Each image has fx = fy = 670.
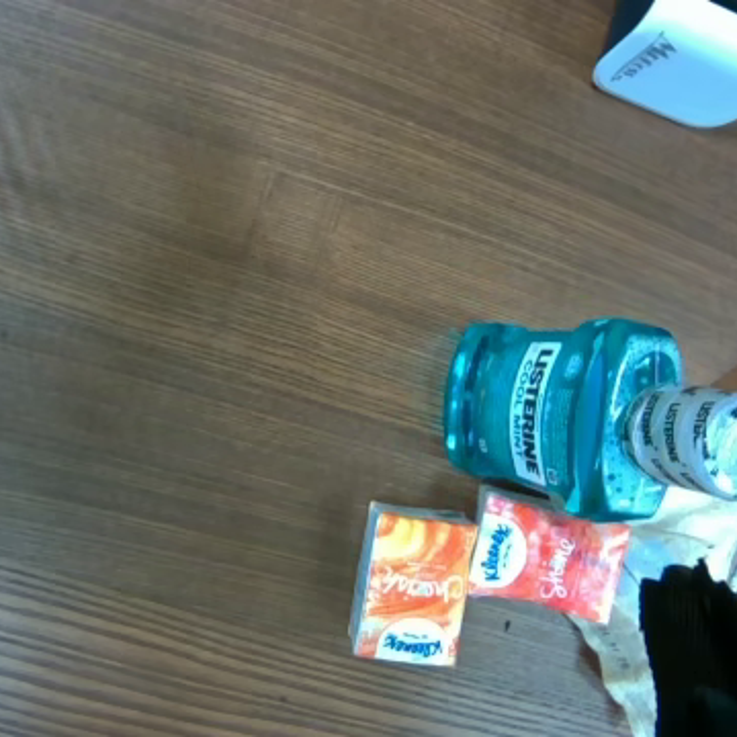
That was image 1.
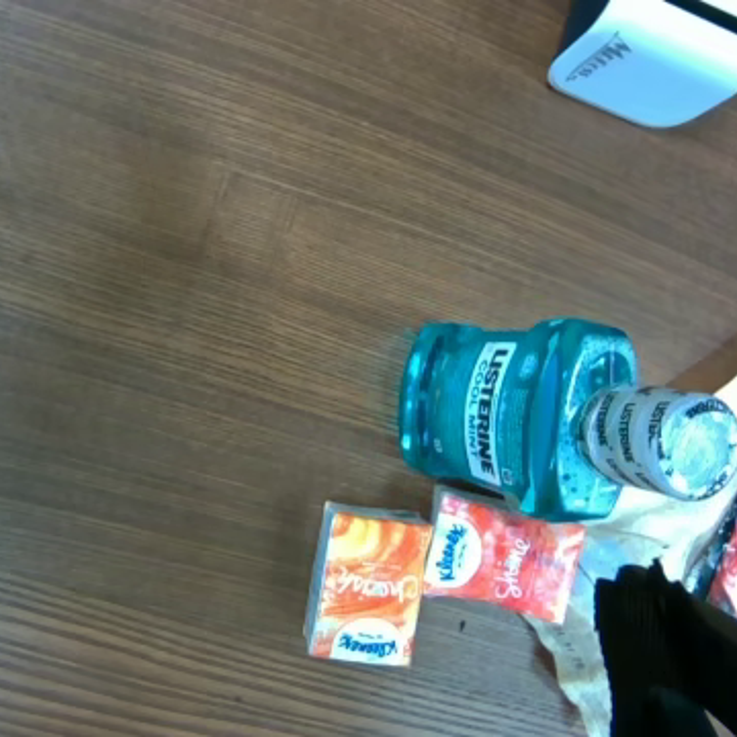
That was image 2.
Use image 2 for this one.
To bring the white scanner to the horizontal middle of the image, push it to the left.
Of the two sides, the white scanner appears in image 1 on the right.
